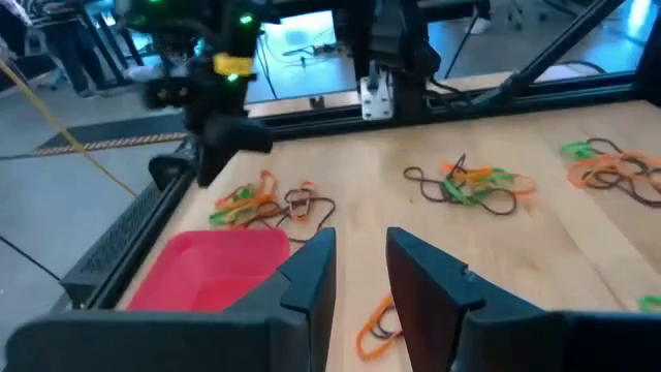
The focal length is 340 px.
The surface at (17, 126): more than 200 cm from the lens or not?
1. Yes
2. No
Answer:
1
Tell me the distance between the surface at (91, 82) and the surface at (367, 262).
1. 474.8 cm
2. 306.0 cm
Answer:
1
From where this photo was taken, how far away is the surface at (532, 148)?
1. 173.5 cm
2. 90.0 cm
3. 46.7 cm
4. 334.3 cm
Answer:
3
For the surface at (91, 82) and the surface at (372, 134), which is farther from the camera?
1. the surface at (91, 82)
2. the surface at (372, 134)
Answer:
1
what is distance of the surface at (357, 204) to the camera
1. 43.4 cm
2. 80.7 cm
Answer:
1
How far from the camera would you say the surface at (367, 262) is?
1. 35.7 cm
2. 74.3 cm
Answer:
1
